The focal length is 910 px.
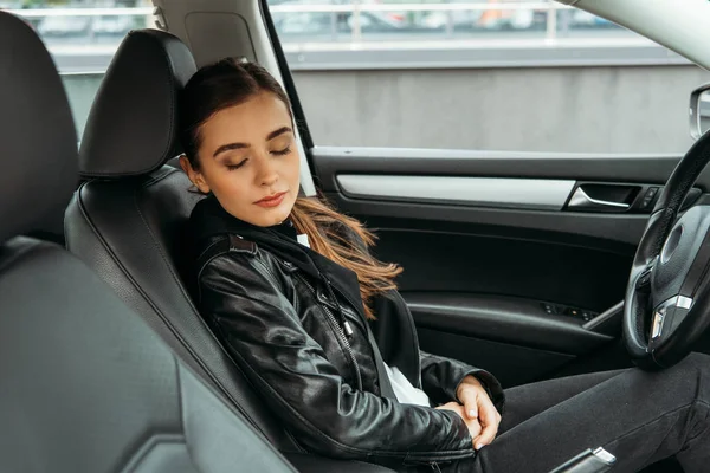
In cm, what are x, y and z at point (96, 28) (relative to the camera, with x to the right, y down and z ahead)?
(-105, -84, 368)

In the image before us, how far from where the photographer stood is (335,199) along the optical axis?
2.56m

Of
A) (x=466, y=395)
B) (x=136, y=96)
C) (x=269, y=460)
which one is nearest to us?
(x=269, y=460)

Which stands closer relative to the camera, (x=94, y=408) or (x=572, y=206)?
(x=94, y=408)

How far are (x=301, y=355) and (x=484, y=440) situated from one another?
16.9 inches

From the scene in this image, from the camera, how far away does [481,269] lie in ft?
8.15

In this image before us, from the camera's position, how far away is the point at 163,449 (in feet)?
3.32

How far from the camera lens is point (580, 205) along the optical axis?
241 cm

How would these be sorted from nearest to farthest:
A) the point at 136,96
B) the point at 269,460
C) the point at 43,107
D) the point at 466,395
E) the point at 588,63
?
1. the point at 43,107
2. the point at 269,460
3. the point at 136,96
4. the point at 466,395
5. the point at 588,63

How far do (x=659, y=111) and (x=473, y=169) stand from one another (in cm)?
370

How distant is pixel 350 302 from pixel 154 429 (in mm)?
616

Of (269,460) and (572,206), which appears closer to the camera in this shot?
(269,460)

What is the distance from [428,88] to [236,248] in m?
4.64

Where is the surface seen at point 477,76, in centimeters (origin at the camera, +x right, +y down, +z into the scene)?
(80, -105, 591)

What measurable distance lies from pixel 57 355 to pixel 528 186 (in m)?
1.72

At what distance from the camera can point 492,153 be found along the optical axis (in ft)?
8.30

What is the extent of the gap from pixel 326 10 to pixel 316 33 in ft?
0.74

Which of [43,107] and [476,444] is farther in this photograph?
[476,444]

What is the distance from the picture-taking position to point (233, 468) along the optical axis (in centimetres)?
107

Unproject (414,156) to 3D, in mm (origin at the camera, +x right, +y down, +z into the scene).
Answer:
(166, -222, 2521)

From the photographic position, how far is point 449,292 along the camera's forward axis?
8.14 feet

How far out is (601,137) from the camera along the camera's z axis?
5.91 meters

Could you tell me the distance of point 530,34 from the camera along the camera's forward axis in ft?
21.1
